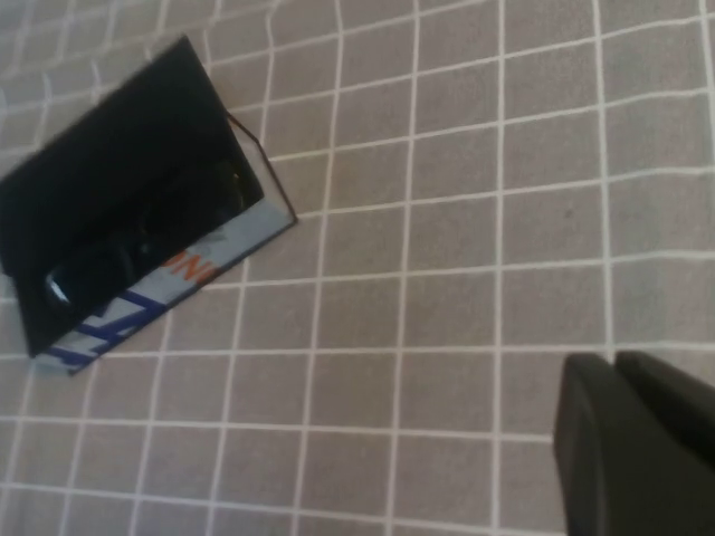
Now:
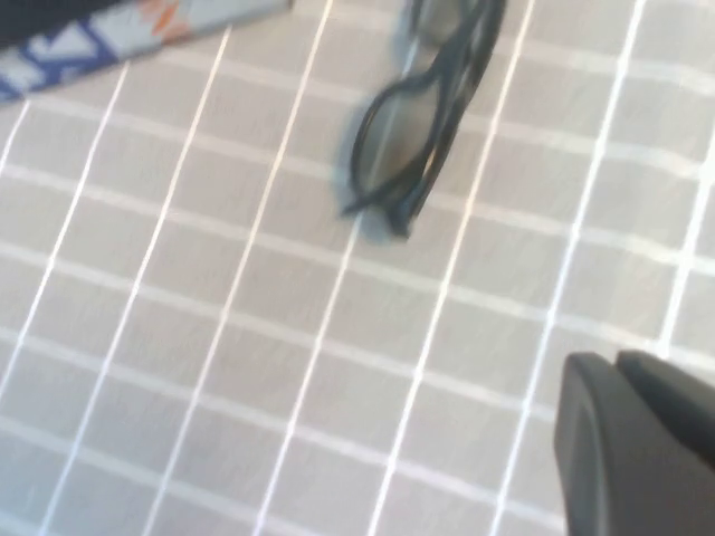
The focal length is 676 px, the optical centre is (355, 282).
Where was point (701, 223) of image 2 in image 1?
out of view
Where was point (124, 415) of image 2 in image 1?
out of view
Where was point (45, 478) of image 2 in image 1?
out of view
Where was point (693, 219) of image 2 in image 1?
out of view
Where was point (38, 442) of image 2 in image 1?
out of view
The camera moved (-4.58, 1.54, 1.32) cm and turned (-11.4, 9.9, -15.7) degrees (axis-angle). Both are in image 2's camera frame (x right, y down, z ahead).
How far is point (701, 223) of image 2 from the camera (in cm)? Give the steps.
Match in image 1: out of view, so can't triangulate
Depth ≈ 30.2 cm
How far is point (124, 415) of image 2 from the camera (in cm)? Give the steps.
Match in image 1: out of view, so can't triangulate
Depth ≈ 33.1 cm
